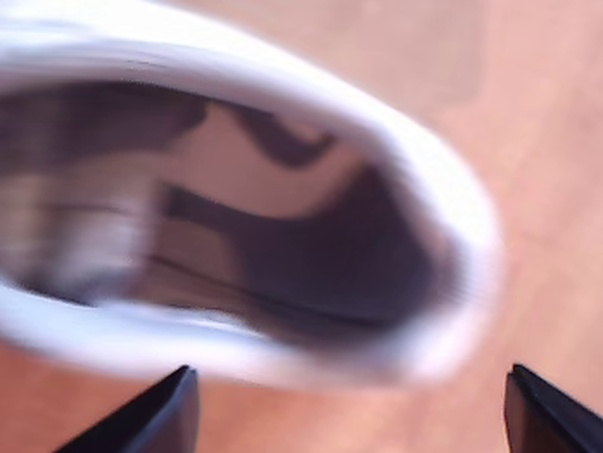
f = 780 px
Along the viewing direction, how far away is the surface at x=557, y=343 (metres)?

0.262

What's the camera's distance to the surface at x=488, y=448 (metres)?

0.268

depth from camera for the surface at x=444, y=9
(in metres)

0.227

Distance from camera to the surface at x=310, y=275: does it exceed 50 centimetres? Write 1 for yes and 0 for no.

0

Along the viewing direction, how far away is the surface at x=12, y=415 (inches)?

10.1

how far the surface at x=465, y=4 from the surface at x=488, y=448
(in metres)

0.148

